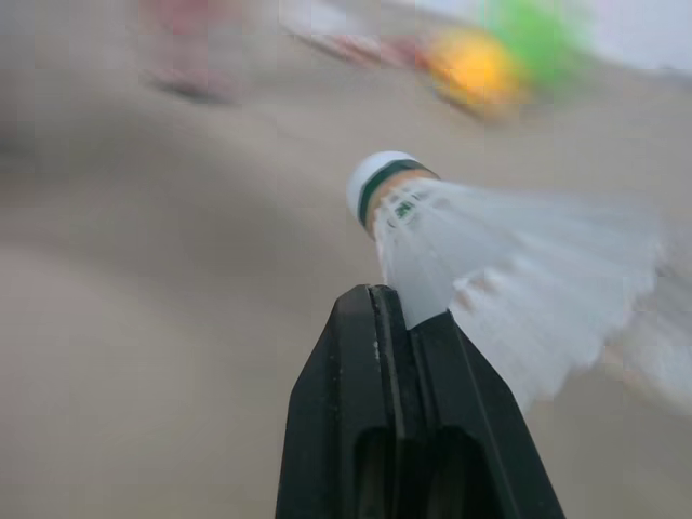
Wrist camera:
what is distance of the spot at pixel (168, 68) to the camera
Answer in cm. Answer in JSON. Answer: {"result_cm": 32.9}
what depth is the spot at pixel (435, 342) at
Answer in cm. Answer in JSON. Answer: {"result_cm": 6.7}
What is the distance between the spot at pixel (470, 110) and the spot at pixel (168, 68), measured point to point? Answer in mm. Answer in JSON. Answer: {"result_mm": 248}
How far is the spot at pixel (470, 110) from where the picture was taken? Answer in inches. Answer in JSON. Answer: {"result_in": 14.1}
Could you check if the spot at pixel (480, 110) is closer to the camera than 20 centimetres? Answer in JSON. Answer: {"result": false}
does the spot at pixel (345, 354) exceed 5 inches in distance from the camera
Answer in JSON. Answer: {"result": false}
